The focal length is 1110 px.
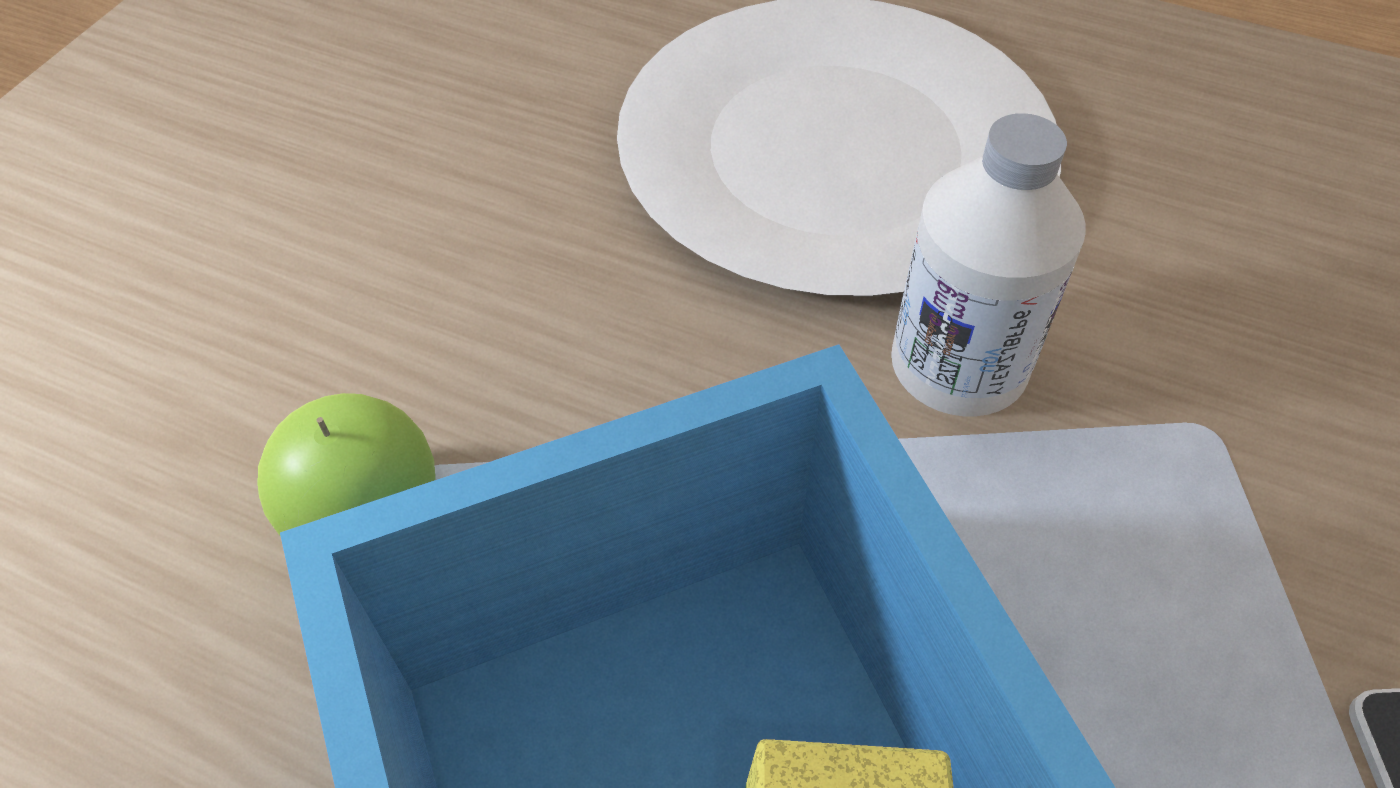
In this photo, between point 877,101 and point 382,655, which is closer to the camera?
point 382,655

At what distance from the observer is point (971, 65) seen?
0.662 m

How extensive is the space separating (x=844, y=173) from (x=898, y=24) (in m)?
0.129

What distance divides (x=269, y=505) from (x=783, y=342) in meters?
0.251

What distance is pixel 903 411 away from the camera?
0.530 m

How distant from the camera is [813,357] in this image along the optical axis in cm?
39.6

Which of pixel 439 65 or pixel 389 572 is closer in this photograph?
pixel 389 572

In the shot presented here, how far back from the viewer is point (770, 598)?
46.9 centimetres

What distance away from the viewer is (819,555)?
0.460m

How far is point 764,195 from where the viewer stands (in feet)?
2.001

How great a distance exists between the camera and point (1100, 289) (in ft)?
1.884

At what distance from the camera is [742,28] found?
68.2 cm

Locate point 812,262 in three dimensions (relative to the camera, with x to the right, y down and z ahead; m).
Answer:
(0.058, -0.068, 0.570)

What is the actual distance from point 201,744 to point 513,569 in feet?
0.499

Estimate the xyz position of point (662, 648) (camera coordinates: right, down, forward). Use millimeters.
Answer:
(-15, 105, 456)

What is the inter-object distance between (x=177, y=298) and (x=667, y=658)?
1.064ft

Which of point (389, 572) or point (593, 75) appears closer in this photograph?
point (389, 572)
